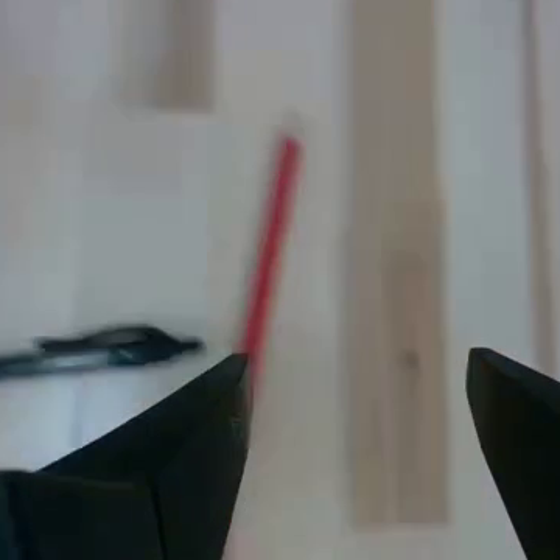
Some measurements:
tool tip to the red stick - 10.7 centimeters
